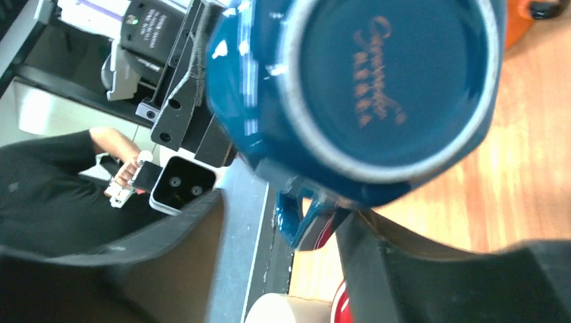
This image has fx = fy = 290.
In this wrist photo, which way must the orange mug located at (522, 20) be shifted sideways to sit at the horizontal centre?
left
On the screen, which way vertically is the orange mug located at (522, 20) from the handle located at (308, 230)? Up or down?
up
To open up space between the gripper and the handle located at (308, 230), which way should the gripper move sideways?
left
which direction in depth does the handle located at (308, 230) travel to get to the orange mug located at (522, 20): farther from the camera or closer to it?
farther
